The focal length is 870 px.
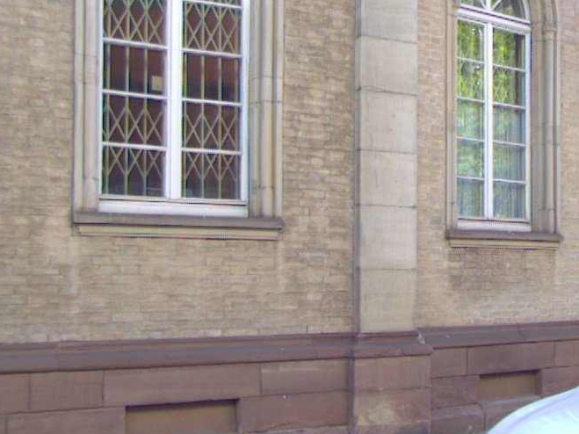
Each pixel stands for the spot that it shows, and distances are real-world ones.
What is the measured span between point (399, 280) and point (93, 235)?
8.01 ft

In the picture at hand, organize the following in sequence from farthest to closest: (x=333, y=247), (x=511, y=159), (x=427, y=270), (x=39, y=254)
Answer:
(x=511, y=159), (x=427, y=270), (x=333, y=247), (x=39, y=254)

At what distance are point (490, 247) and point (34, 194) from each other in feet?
13.8

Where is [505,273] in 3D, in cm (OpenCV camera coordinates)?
(209, 52, 819)

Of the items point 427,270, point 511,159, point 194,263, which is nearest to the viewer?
point 194,263

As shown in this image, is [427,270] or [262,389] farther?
[427,270]

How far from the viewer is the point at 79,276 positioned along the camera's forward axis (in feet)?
20.0

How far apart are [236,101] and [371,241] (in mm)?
1491

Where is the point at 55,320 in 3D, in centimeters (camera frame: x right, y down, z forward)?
(-158, 68, 602)

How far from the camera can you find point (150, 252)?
20.7 ft

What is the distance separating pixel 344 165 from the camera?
698 cm

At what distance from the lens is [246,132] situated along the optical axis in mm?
6711

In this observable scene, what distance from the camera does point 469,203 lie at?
8.43m

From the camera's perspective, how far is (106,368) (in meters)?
6.08

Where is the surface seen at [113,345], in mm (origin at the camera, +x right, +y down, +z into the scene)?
(-1211, 865, 6106)

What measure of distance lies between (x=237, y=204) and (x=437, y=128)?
2.11 m

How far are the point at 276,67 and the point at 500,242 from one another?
2886 mm

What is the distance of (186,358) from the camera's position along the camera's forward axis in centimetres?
630

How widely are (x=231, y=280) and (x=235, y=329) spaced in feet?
1.17

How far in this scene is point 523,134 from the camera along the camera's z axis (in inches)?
344

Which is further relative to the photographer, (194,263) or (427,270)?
(427,270)

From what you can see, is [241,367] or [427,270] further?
[427,270]

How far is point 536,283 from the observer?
8467 millimetres
